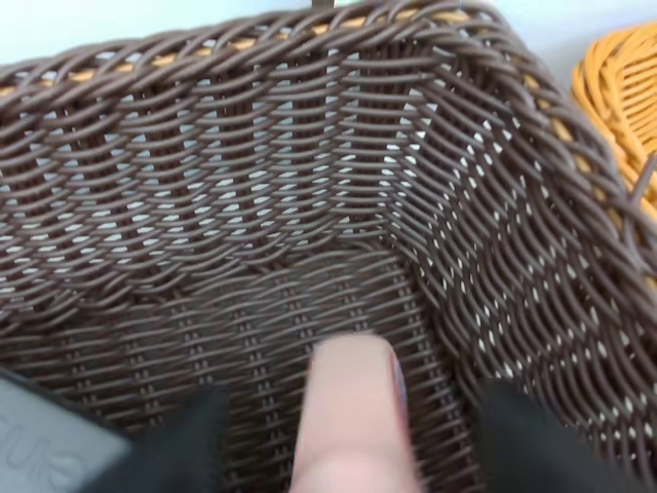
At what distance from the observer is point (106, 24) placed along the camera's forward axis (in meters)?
0.272

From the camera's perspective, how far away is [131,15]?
27.3 cm

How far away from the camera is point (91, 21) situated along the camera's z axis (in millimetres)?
269

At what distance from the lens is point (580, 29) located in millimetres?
338

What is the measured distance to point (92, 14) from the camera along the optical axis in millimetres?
267

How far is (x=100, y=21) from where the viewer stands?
0.888 ft

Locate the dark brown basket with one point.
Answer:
(258,205)

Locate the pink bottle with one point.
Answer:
(344, 443)
